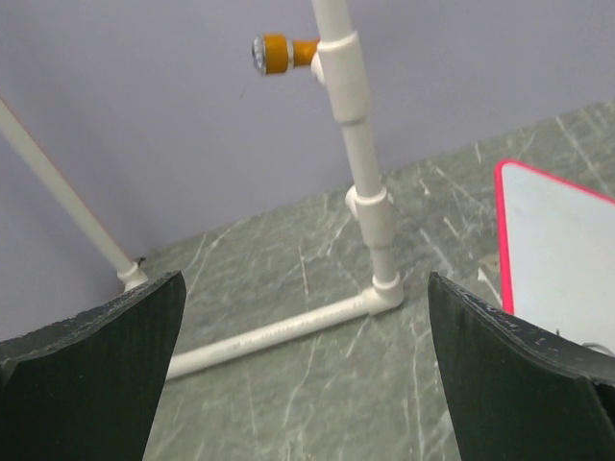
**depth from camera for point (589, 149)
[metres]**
The depth is 0.628 m.

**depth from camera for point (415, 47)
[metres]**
The depth is 0.621 m.

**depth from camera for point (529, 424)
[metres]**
The depth is 0.072 m.

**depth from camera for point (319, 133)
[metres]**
The depth is 0.683 m.

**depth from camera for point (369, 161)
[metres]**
The depth is 0.382 m.

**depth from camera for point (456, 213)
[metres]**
The depth is 0.608 m.

